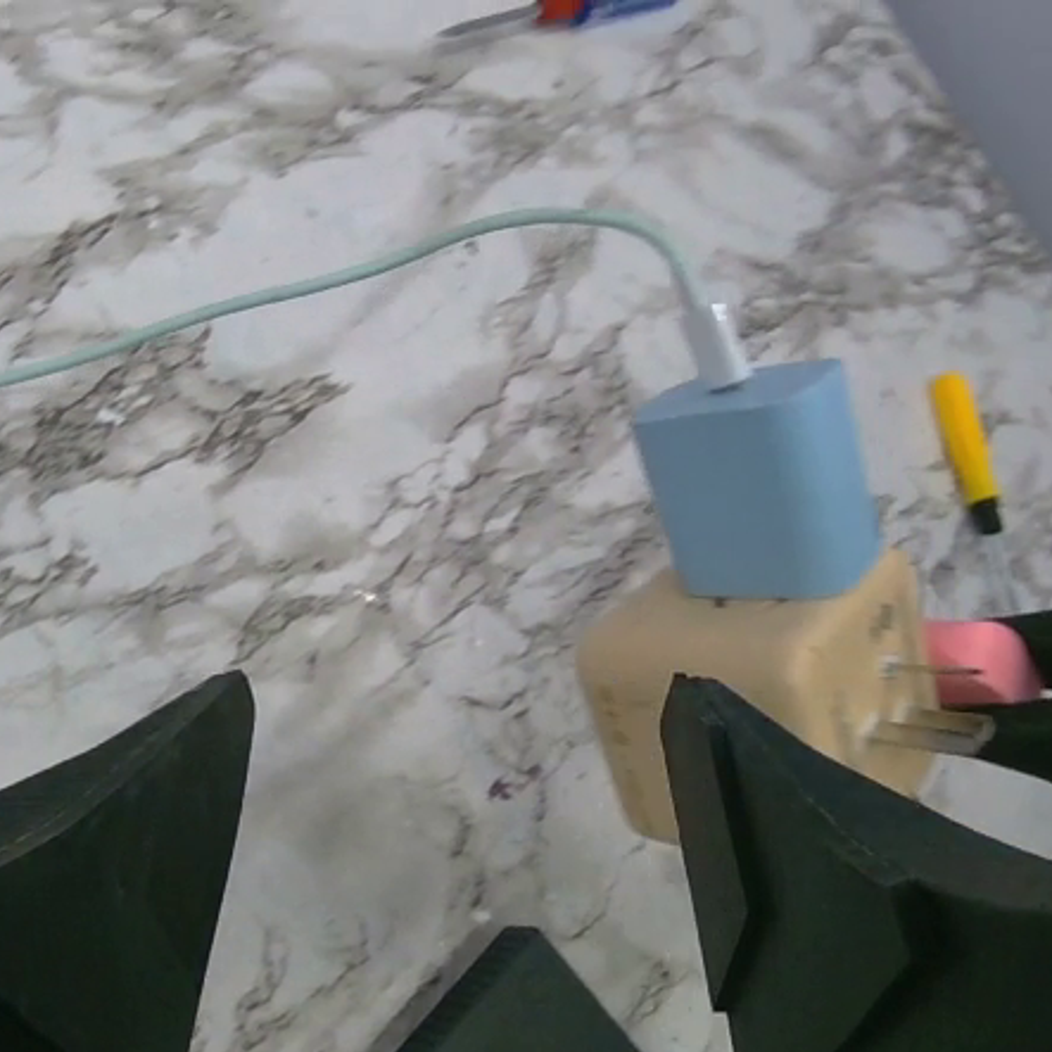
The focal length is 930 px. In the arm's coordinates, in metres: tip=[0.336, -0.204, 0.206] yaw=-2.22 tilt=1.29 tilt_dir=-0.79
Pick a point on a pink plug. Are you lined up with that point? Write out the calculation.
Pink plug: at (981, 658)
Spot straight below the gripper: (237, 834)
Gap right in the image ~ 0.132 m
Gap up in the image ~ 0.026 m
Image right, in the arm's axes = (cos(yaw), sin(yaw)) = (cos(-2.22), sin(-2.22)) = (-0.605, -0.797)
Image up, in the arm's axes = (-sin(yaw), cos(yaw)) = (0.797, -0.605)
Move = gap right * image right + gap up * image up = 0.132 * (-0.605, -0.797) + 0.026 * (0.797, -0.605) = (-0.059, -0.121) m
New position = tip + move = (0.336, -0.204) + (-0.059, -0.121) = (0.277, -0.325) m
Length of the move = sqrt((-0.059)**2 + (-0.121)**2) = 0.135 m
Lined up (within 0.02 m)? 0.135 >= 0.02, so no
